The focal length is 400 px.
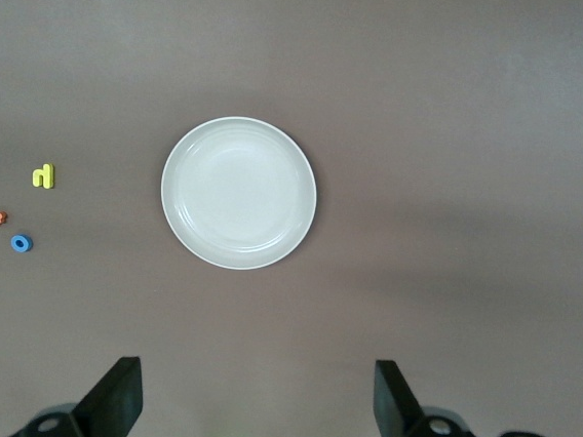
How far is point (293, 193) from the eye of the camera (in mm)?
518

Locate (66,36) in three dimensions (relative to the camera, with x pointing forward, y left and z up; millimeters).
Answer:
(485, 277, 224)

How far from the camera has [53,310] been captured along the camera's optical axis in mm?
589

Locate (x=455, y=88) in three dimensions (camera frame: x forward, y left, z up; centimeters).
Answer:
(48.5, -19.9, 15.8)

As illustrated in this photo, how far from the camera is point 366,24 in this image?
1.539ft

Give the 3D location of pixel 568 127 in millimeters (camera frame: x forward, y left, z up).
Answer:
(493, -343, 113)

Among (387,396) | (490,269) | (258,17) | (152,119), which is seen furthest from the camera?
(490,269)

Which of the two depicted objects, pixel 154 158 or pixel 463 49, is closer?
pixel 463 49

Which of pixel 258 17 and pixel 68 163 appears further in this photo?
pixel 68 163

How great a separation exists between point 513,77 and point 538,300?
0.30m

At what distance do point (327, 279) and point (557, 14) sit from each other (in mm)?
422

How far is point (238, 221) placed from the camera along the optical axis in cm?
53.7

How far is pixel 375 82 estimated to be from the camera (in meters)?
0.49

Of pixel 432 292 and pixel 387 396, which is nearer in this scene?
pixel 387 396

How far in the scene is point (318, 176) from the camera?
1.707ft

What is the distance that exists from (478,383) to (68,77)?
71.6cm

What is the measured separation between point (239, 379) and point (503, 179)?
47.4cm

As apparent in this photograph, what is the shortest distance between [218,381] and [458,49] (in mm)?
569

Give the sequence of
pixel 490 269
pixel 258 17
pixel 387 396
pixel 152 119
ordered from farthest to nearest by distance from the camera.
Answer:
pixel 490 269
pixel 152 119
pixel 258 17
pixel 387 396

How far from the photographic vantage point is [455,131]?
19.65 inches

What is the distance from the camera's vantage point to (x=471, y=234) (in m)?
0.53

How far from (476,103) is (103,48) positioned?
1.525 ft

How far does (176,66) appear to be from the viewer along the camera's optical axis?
1.606 feet
